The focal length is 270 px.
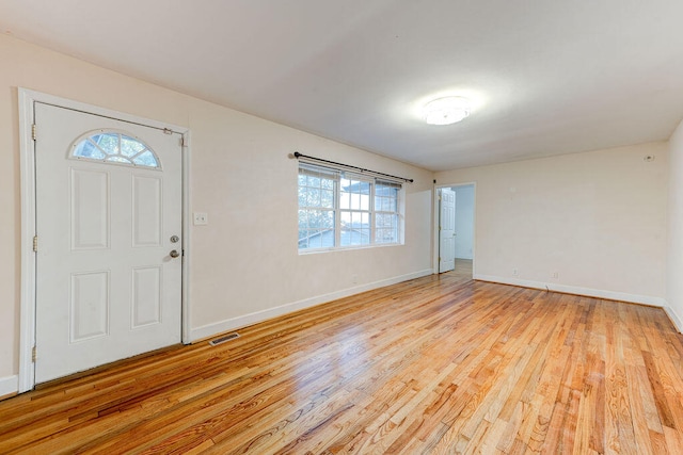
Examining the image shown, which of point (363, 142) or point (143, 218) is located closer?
point (143, 218)

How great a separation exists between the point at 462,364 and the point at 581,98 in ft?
8.86

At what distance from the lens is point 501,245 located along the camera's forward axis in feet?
17.6

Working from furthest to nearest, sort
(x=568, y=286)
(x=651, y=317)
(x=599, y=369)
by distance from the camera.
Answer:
1. (x=568, y=286)
2. (x=651, y=317)
3. (x=599, y=369)

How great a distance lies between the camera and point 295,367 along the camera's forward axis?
2215 mm

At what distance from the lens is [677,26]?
5.29ft

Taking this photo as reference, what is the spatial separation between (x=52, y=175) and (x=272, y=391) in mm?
2255

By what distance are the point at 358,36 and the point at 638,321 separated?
4.54m

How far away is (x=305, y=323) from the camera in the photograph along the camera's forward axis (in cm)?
316

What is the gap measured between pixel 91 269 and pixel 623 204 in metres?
6.68

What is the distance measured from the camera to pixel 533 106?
2740mm

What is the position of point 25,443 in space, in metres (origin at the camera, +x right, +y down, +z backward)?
(-1.68, 1.15, -1.43)

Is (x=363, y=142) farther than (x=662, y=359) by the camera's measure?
Yes

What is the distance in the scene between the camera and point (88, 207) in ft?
6.99

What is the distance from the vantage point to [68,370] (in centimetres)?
207

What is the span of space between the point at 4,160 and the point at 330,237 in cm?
320

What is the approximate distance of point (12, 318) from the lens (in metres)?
1.85

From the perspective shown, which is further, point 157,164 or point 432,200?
point 432,200

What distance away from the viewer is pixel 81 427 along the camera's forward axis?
1560 mm

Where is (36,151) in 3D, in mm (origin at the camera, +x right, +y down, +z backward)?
(-2183, -543, -1933)

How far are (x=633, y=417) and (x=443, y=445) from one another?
1268 millimetres

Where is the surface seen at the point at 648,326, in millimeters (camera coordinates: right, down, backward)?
(3559, 1151, -3129)

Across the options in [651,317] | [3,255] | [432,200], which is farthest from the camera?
[432,200]
